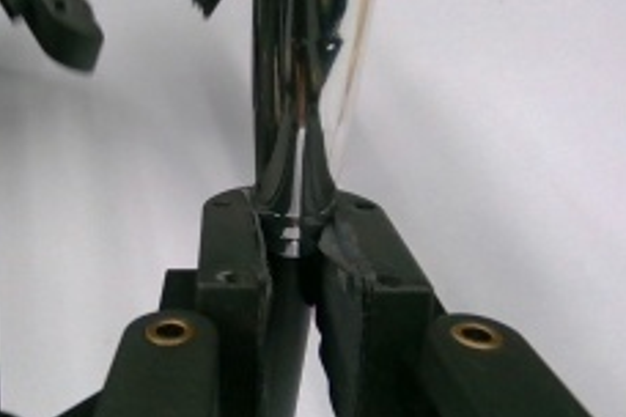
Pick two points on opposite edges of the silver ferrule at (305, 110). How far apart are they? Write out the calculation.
Physical size ≈ 1.4 cm
Edge pixels: (253, 109), (352, 111)
Apparent size = √((352 − 253)² + (111 − 109)²) = 99 px
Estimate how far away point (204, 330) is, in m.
0.070
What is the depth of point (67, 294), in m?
0.255
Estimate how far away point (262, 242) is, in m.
0.085
